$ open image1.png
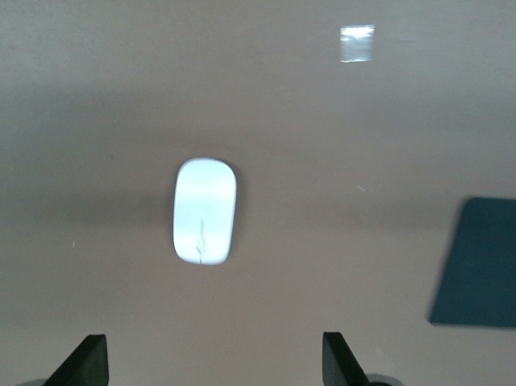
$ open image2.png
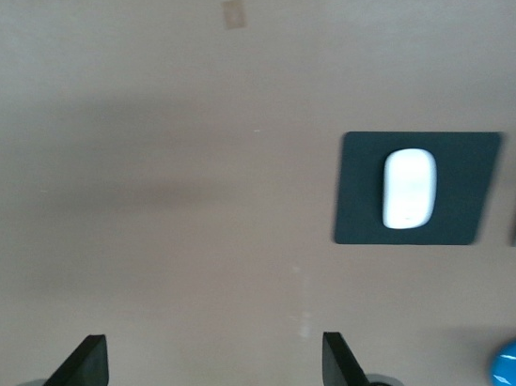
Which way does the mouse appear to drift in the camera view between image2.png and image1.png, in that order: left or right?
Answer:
left
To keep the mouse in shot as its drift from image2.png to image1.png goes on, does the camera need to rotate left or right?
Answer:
left
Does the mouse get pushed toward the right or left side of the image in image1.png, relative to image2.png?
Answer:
left
